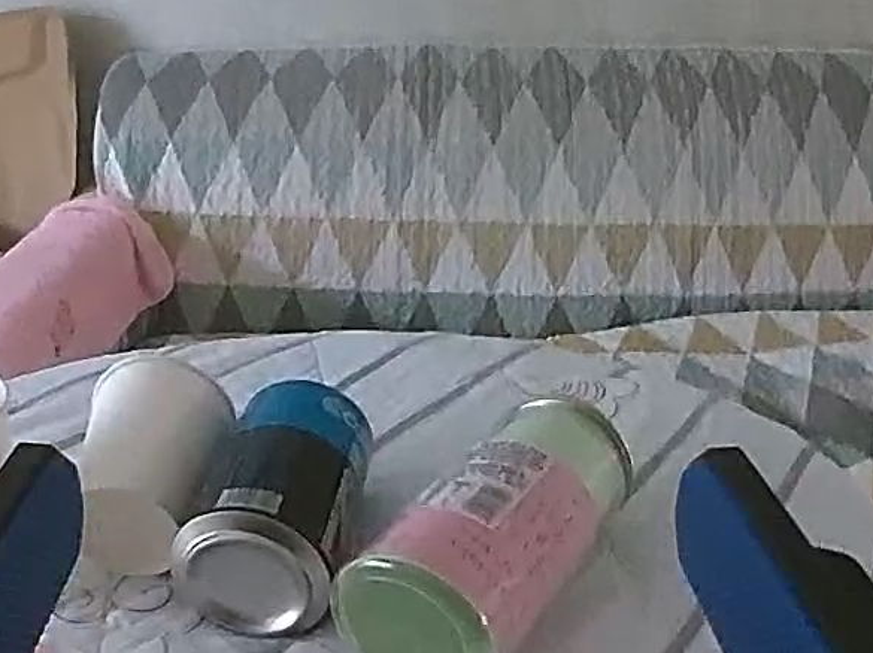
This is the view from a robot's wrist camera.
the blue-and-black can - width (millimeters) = 58
